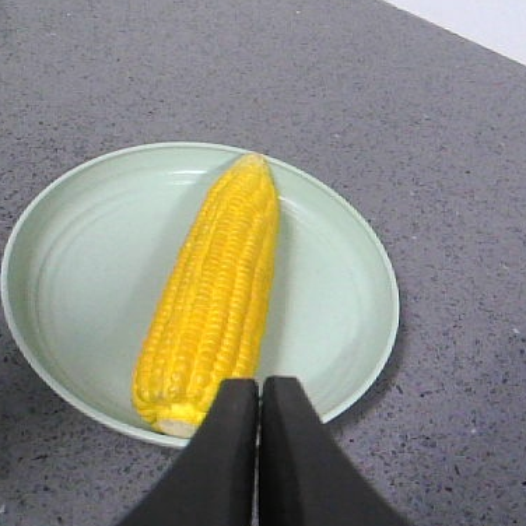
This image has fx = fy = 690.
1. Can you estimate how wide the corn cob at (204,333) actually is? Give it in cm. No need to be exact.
About 5 centimetres, judging by the image.
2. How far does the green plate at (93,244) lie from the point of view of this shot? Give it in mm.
373 millimetres, roughly.
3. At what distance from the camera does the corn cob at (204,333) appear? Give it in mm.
Depth: 297 millimetres.
